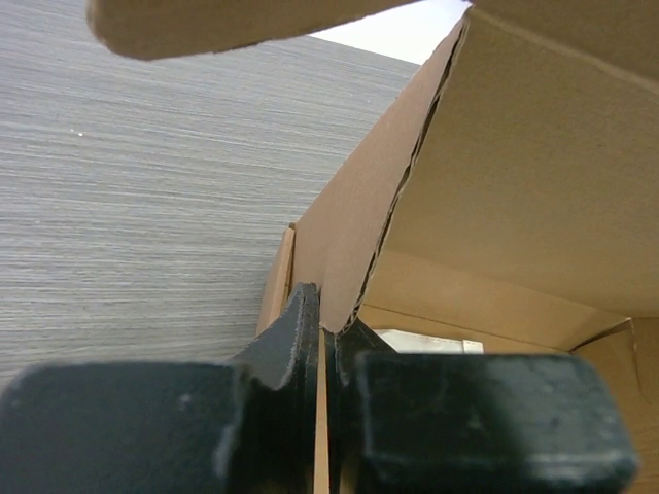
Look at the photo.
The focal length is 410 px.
The image puts point (x=206, y=174) at a depth of 31 centimeters.
Along the camera's viewing axis, point (x=638, y=293) is 23 centimeters out.
Along the camera's viewing axis, point (x=83, y=206) is 26 centimeters out.
By my estimate, point (x=430, y=321) is 30 centimeters from the camera.
The camera's distance to point (x=122, y=193) comes out to 28 centimeters.
Taking depth into account, point (x=566, y=407) and point (x=122, y=193) are 30 centimeters apart.
